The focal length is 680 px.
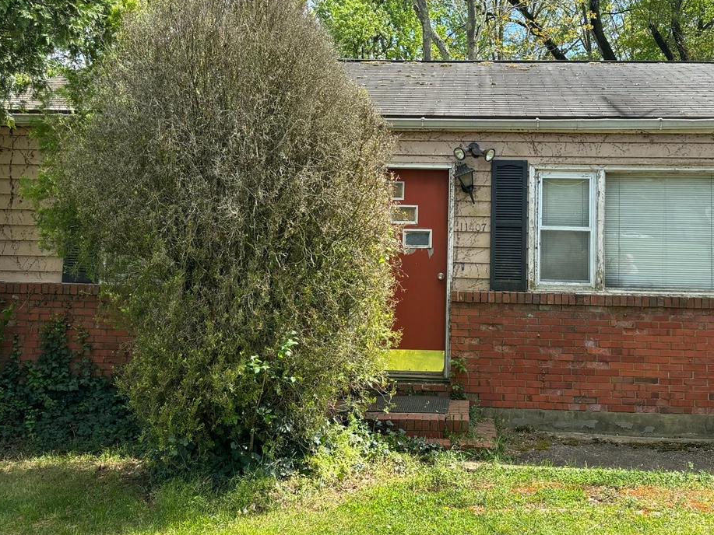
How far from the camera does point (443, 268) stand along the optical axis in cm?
708

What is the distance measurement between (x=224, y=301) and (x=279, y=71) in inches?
66.4

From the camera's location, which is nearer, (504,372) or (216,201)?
(216,201)

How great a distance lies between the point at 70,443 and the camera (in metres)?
6.68

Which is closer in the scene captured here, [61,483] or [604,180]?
[61,483]

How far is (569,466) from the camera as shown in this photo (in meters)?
5.71

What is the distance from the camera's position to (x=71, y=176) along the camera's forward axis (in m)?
5.27

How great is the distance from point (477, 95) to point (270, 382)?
4389mm

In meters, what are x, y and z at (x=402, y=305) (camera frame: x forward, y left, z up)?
(7.17, -0.49, -0.40)

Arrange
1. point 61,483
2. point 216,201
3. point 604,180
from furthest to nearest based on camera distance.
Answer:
point 604,180, point 61,483, point 216,201

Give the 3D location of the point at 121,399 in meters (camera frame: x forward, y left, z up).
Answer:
(7.23, 2.34, -1.31)

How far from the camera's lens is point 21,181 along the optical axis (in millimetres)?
6989

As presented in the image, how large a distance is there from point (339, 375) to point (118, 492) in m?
1.85

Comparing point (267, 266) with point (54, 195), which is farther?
point (54, 195)

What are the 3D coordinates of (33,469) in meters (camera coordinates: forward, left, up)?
(6.05, 2.64, -1.65)

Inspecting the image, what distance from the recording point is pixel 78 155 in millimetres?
5298

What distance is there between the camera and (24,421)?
7.02 metres

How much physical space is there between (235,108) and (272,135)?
31 centimetres

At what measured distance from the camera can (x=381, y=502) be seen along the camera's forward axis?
487 cm

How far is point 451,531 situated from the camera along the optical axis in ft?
14.3

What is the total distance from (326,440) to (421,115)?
338 cm

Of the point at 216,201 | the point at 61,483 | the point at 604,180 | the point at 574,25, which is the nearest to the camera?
the point at 216,201

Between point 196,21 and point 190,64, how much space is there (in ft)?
1.09
